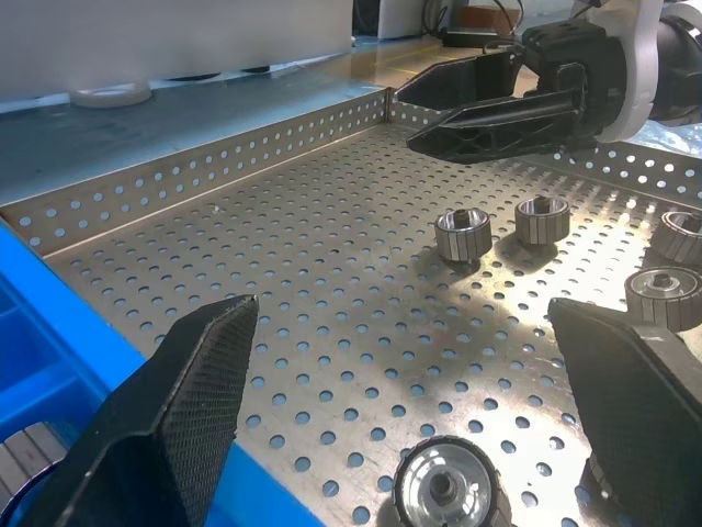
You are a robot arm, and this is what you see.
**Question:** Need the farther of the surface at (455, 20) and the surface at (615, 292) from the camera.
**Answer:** the surface at (455, 20)

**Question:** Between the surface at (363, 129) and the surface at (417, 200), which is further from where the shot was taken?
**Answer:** the surface at (363, 129)

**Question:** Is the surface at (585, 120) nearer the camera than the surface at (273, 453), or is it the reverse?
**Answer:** the surface at (273, 453)

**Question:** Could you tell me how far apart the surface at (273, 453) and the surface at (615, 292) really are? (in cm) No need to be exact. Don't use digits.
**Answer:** twenty-two centimetres

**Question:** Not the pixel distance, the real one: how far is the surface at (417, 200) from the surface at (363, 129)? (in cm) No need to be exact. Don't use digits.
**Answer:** sixteen centimetres

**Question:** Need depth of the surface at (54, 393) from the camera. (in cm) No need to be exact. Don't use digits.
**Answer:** fifteen centimetres

